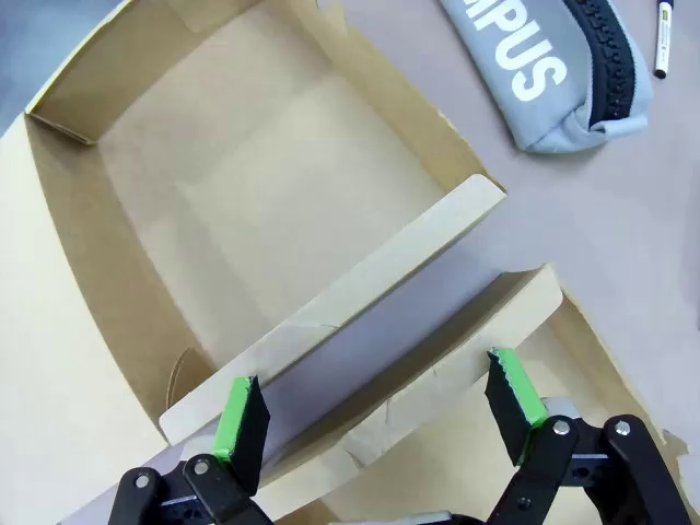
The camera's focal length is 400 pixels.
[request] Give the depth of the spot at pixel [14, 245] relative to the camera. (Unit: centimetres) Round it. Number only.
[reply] 17
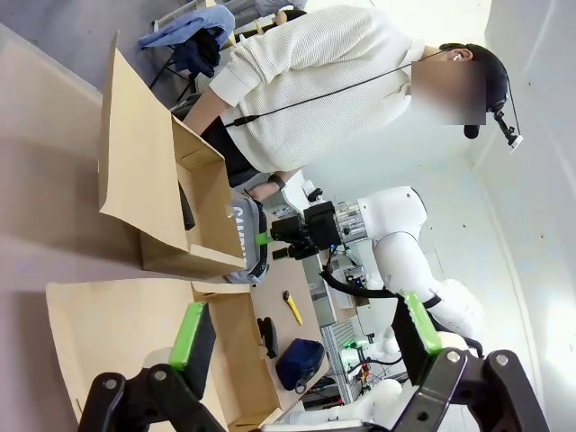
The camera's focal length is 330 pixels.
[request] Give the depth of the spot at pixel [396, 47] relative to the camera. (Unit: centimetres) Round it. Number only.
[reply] 74
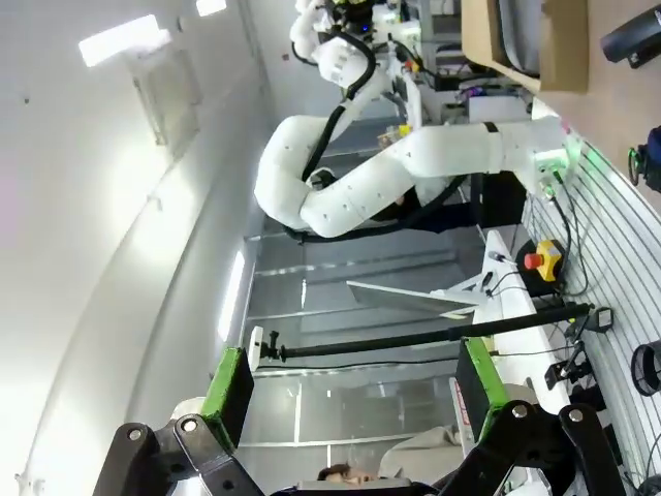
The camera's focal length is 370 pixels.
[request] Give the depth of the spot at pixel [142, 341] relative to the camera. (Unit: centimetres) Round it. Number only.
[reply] 213
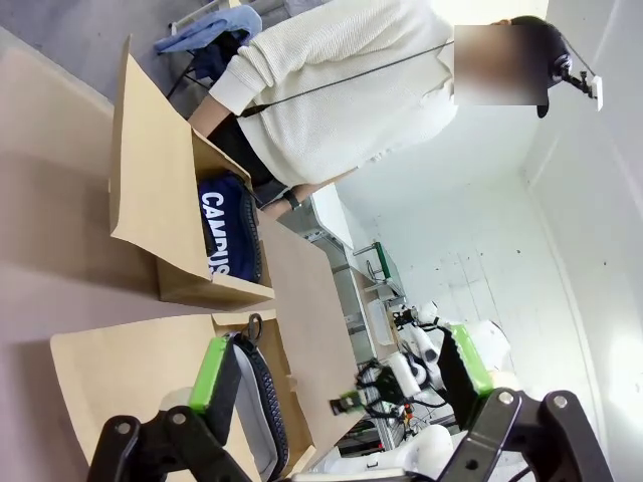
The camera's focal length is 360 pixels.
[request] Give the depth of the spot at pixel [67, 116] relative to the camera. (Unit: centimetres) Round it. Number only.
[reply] 36
